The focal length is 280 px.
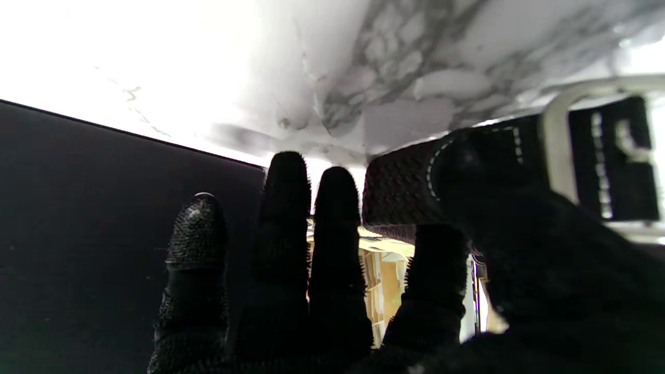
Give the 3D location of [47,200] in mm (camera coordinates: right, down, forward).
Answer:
(-101, 4, 102)

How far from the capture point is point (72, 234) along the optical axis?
105 mm

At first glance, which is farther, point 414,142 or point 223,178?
point 223,178

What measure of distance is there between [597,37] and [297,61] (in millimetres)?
69

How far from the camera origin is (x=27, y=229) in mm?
97

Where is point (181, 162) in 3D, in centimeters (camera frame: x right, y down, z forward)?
(-6.7, -1.3, 13.2)

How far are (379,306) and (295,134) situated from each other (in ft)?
3.287

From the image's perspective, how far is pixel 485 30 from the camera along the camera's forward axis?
62mm

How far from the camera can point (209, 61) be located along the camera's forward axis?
7.7 cm

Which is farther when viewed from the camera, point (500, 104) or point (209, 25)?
point (500, 104)

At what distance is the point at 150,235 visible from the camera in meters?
0.119

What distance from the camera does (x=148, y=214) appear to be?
0.120 meters

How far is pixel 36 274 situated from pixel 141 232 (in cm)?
3.4

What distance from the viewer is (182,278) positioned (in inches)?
4.13

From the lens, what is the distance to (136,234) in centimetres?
11.7

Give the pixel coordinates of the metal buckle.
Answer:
(563, 135)

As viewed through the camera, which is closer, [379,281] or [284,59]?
[284,59]

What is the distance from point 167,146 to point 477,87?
126 millimetres
